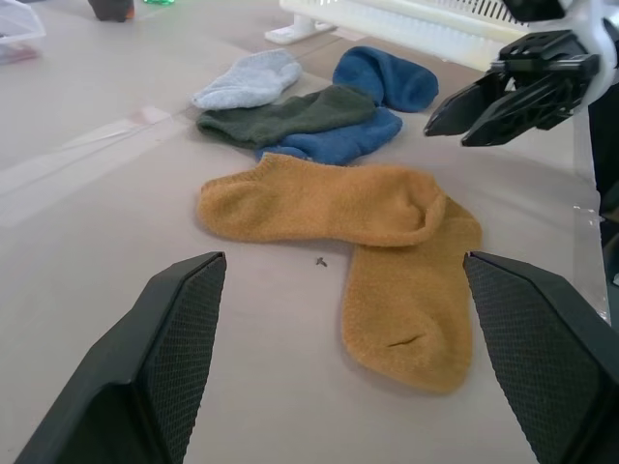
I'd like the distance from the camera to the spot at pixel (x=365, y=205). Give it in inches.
10.4 inches
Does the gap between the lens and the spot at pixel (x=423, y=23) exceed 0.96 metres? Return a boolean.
false
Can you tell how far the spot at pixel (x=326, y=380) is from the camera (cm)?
18.3 centimetres
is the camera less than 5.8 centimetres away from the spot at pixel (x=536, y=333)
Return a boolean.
false
